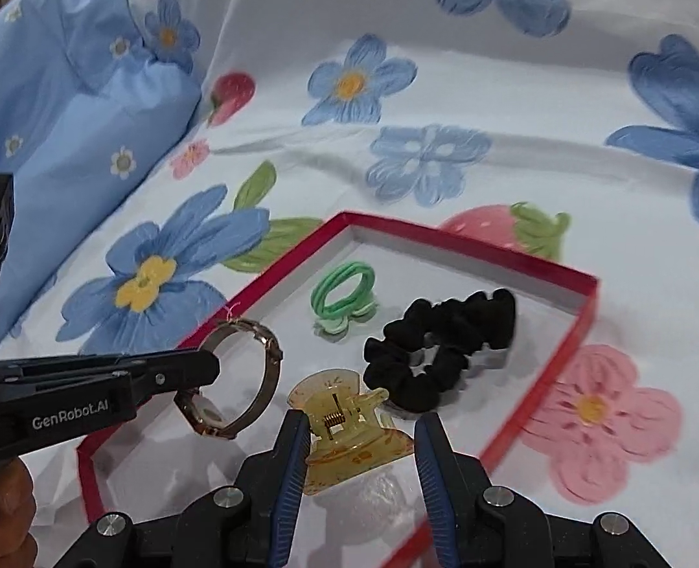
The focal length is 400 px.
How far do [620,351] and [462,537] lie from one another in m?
0.158

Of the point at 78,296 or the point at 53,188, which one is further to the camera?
the point at 53,188

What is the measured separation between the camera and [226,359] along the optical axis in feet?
0.887

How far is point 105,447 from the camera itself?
237mm

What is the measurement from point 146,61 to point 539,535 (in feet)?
2.776

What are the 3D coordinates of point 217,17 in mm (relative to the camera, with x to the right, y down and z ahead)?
(-199, -410, 485)

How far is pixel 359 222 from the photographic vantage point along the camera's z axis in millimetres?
319

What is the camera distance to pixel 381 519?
155mm

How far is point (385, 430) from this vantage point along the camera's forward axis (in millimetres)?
120

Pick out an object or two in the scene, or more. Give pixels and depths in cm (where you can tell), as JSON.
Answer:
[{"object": "red-rimmed white tray", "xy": [545, 386], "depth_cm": 16.1}, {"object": "green hair tie", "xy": [344, 293]}, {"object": "black scrunchie", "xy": [442, 348], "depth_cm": 18.9}, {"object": "wristwatch", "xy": [247, 380], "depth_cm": 24.9}, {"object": "light blue pillow", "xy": [59, 89], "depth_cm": 56.8}]

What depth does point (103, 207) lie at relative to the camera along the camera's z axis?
0.534m

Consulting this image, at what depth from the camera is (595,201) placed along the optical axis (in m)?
0.236

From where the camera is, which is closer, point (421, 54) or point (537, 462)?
point (537, 462)

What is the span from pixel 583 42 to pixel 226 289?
40.0 cm

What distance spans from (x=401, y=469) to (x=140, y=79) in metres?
0.734

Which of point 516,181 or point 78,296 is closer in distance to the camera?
point 516,181

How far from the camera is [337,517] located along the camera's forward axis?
6.39 inches

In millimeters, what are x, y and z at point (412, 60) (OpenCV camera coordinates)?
(67, -246, 385)
